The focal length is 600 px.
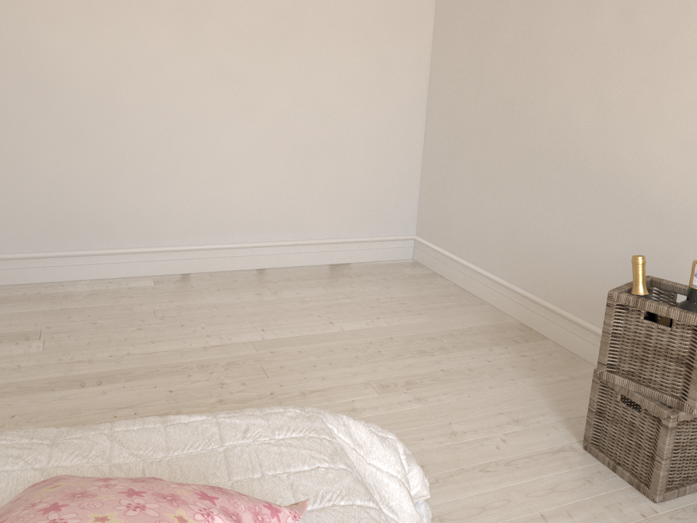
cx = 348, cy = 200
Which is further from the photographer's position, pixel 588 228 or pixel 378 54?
pixel 378 54

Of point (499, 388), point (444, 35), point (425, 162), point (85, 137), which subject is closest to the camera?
point (499, 388)

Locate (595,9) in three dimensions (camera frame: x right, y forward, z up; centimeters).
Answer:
(101, 246, 78)

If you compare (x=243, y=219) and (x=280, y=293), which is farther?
(x=243, y=219)

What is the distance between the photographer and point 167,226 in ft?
10.6

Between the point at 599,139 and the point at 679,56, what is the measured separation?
17.6 inches

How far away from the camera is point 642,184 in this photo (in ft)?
7.42

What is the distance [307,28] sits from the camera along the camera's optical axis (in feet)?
10.9

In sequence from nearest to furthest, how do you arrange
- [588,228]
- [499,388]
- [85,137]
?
[499,388] < [588,228] < [85,137]

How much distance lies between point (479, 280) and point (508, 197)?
0.50 m

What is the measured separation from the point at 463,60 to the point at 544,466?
2199 mm

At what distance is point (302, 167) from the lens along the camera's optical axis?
3.46 m

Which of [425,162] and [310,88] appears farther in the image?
[425,162]

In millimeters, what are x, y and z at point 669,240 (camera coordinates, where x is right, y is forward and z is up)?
(1154, 2160, -143)

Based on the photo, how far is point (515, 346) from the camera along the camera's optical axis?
261 centimetres

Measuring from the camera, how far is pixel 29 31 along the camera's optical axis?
2797 millimetres

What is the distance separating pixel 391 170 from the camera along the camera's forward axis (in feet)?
12.1

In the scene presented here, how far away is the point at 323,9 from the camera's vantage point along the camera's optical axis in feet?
10.9

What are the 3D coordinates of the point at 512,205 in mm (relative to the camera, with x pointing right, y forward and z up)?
(807, 2962, -21)

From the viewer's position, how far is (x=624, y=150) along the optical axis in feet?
7.66

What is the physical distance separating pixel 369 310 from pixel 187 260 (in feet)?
3.51

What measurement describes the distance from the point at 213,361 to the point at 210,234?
1.13 m

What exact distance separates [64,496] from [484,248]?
109 inches
